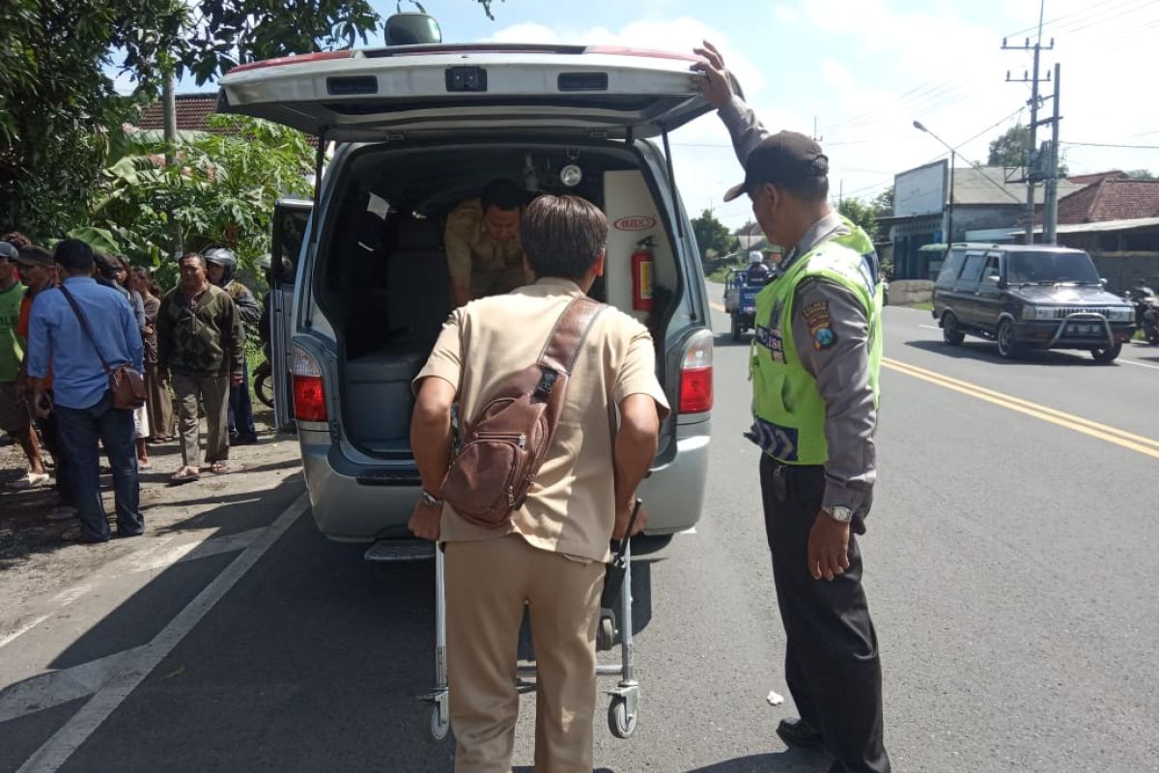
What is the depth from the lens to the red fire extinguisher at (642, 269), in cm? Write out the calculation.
Edge pixels: (644, 237), (644, 312)
Physical size across the line of sight ≈ 37.2 cm
Size in the image = 312 - 237 = 75 px
Focal length ≈ 970 px
Distance from the camera = focal length × physical size / size in the image = 970 × 37.2 / 75 = 481.1 cm
